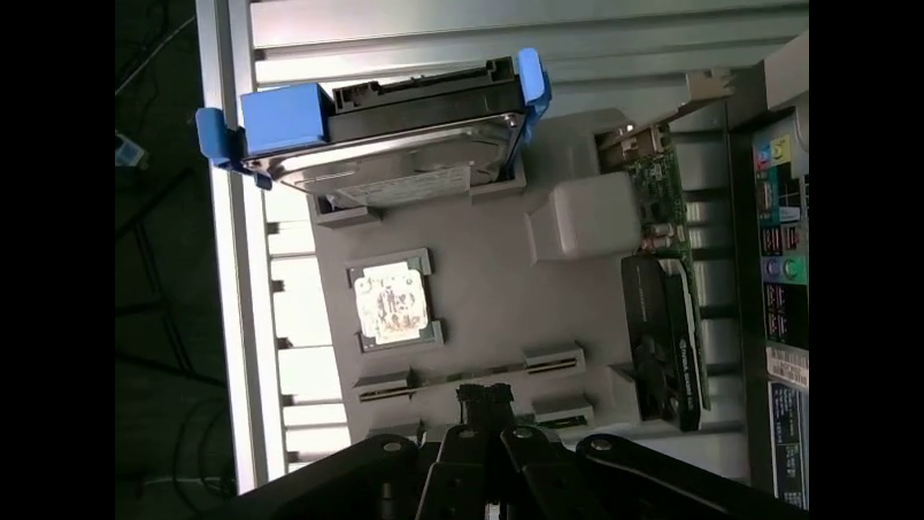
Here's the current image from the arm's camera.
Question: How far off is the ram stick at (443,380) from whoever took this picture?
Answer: 0.294 m

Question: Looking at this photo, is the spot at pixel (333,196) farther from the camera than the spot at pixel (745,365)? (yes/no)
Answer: No

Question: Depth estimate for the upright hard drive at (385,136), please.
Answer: 0.152 m

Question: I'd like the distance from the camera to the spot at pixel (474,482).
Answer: 0.084 m

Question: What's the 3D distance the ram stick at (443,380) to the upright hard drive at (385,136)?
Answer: 0.187 m

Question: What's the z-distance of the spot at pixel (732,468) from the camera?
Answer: 0.301 m

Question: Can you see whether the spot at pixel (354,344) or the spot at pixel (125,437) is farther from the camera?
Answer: The spot at pixel (125,437)

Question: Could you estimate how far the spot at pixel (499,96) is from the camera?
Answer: 0.151 m

